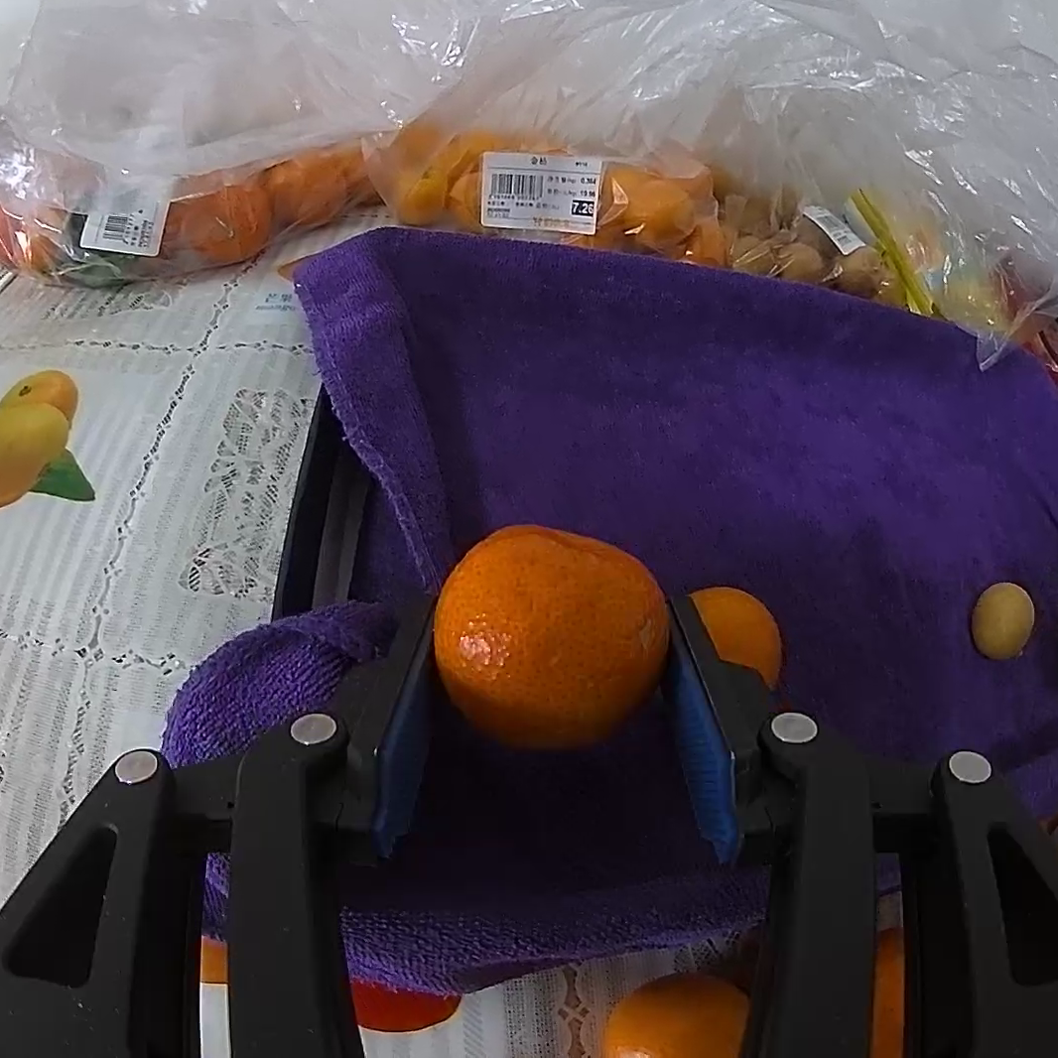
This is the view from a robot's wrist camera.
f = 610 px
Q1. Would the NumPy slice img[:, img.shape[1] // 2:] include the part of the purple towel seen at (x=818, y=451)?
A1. yes

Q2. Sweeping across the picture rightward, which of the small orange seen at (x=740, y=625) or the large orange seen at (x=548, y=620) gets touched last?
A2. the small orange

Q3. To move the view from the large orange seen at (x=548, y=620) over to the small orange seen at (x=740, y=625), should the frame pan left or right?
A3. right

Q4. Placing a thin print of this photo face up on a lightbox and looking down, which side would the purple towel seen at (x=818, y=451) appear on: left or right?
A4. right

